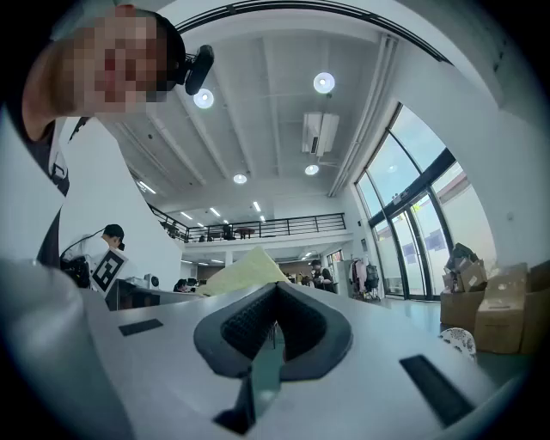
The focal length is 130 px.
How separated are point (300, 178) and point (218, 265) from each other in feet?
24.565

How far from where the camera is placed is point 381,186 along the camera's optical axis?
334.5cm

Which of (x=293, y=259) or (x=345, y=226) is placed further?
(x=293, y=259)

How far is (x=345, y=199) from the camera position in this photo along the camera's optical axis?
17.488 ft

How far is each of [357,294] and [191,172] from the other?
28.192 feet

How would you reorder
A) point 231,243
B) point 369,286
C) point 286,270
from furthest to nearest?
point 286,270, point 231,243, point 369,286

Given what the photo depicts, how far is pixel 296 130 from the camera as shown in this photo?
4181mm

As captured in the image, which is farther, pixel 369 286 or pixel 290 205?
pixel 290 205

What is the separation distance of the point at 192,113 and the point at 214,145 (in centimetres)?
155.9

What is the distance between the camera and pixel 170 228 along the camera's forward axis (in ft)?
15.611

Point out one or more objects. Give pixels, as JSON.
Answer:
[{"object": "bread", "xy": [244, 270]}]

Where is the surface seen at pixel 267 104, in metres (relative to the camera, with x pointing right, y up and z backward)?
(-0.277, 3.695, -3.348)

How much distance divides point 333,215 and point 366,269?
9.276ft

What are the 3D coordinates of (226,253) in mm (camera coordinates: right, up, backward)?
(-2103, -1465, -5166)

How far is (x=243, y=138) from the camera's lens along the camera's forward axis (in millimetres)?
4371

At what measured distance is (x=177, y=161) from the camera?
188.40 inches

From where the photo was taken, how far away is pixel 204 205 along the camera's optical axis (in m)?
6.156

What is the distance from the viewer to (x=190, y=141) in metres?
4.142
